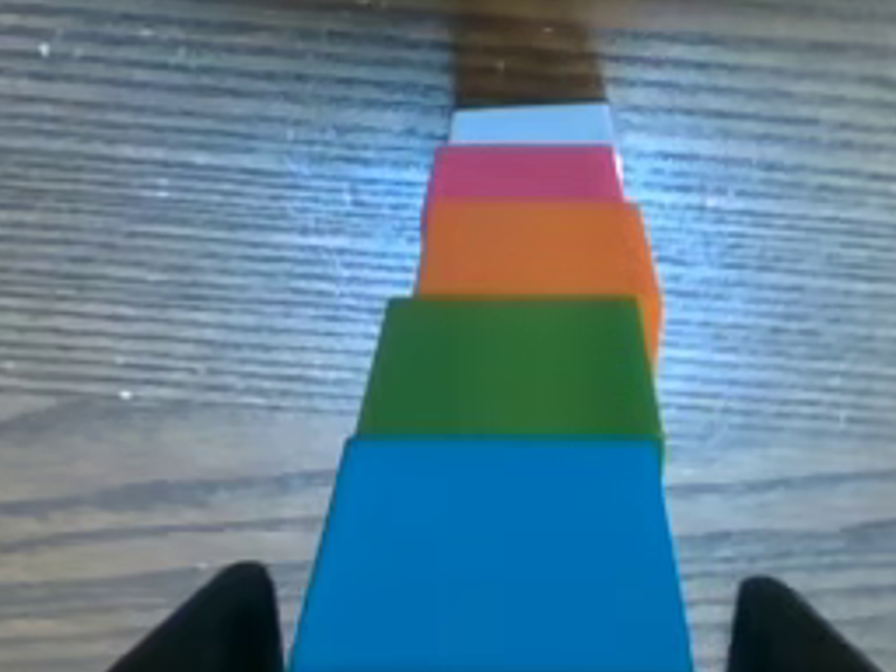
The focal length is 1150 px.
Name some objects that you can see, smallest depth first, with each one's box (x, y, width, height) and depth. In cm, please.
- green block: [357, 298, 305, 143], 10.1 cm
- orange block: [416, 200, 246, 164], 12.3 cm
- light blue block: [448, 102, 168, 45], 17.8 cm

